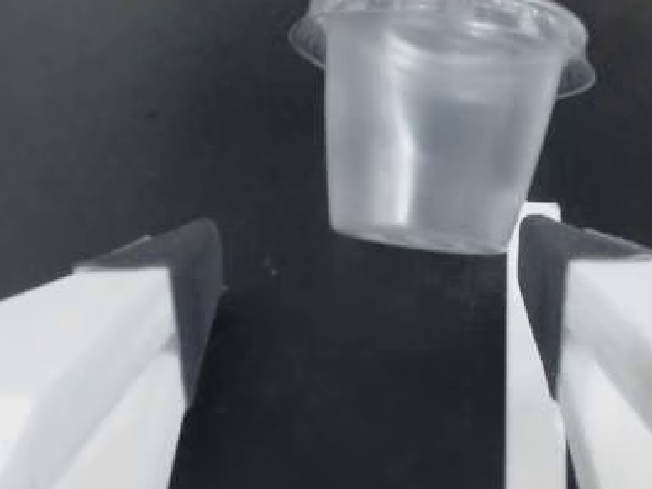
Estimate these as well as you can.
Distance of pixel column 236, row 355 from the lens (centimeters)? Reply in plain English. From the lens, pixel column 236, row 355 is about 14 cm away.
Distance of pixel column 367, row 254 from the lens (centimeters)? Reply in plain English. From the lens, pixel column 367, row 254 is about 15 cm away.
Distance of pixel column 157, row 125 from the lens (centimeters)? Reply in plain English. From the lens, pixel column 157, row 125 is about 16 cm away.
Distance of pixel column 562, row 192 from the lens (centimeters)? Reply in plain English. From the lens, pixel column 562, row 192 is about 15 cm away.
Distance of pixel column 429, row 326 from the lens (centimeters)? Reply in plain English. From the lens, pixel column 429, row 326 is about 14 cm away.
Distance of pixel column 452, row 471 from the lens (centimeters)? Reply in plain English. From the lens, pixel column 452, row 471 is about 14 cm away.
